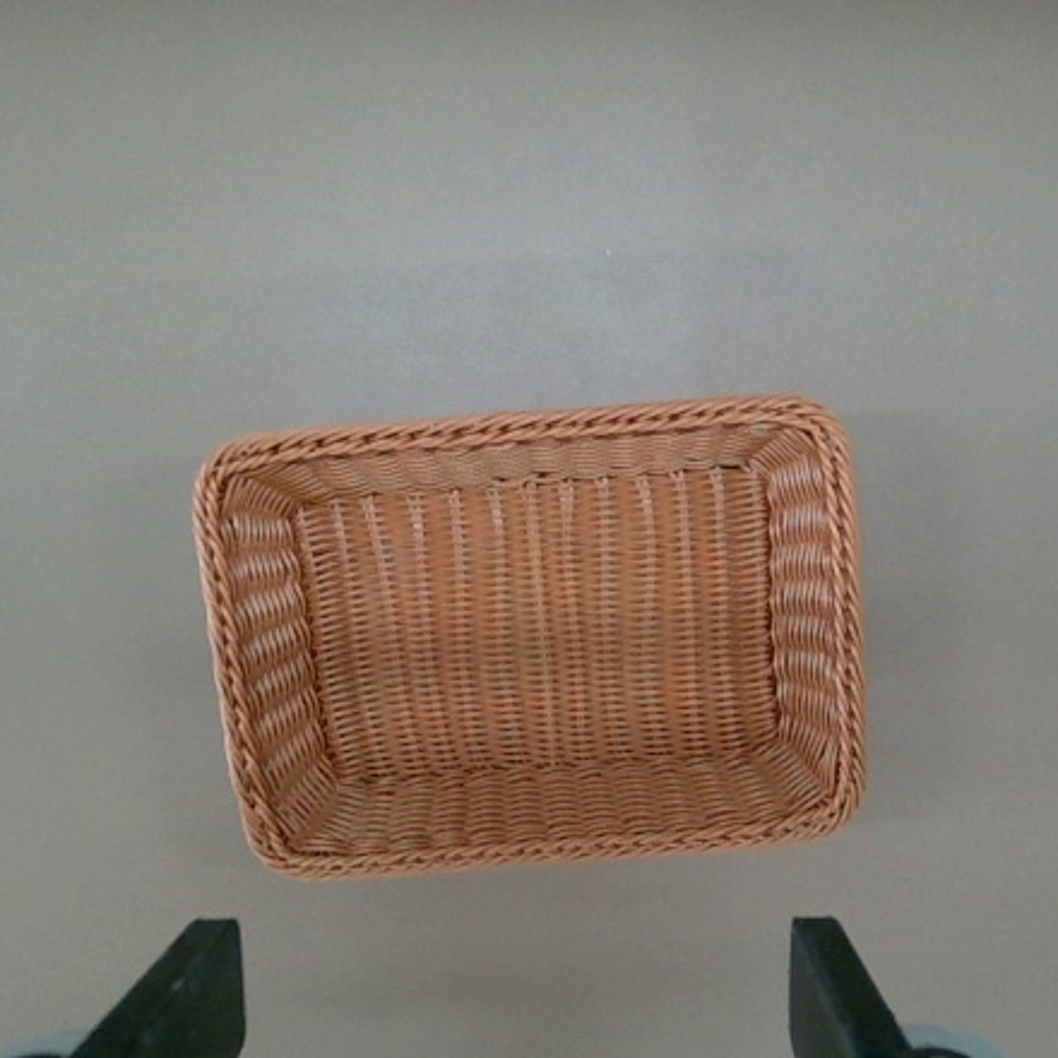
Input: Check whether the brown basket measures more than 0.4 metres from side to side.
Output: No
